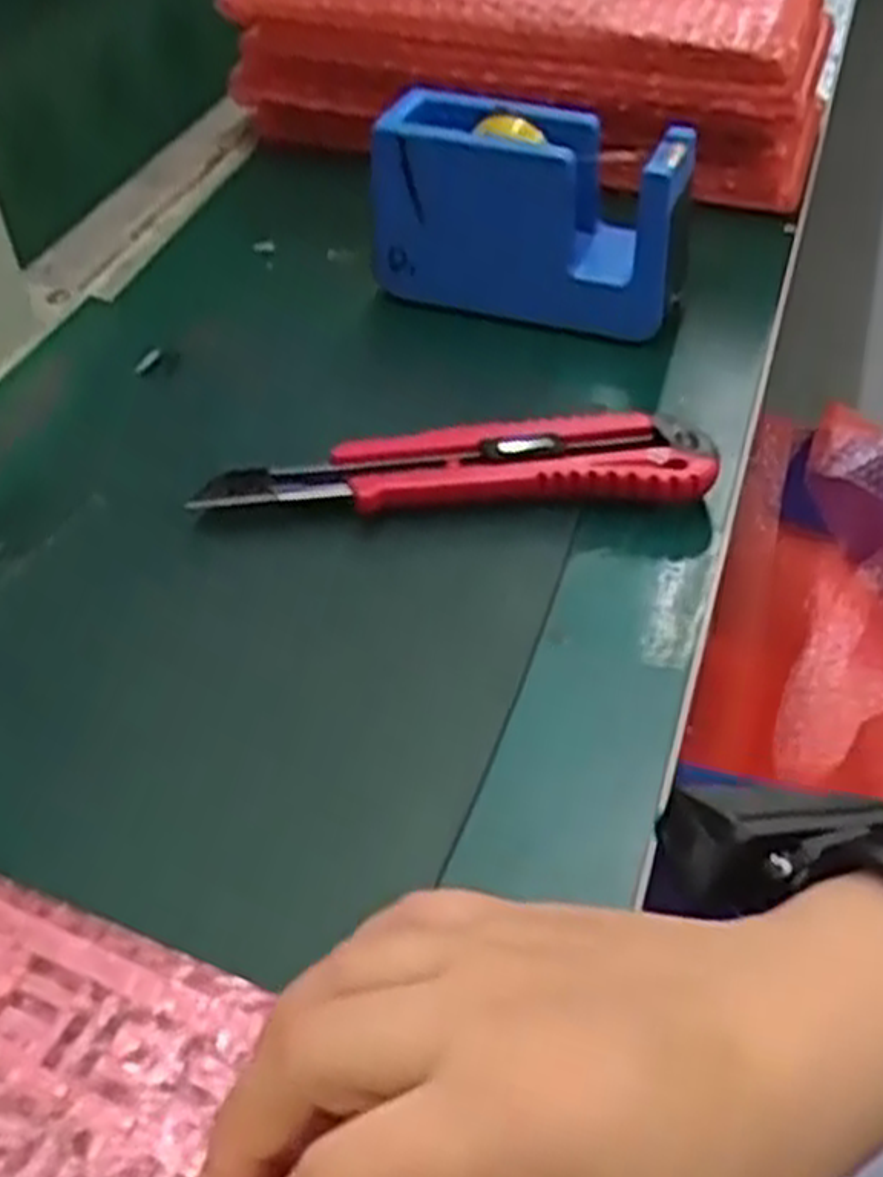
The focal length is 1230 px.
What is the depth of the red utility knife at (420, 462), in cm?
43.6
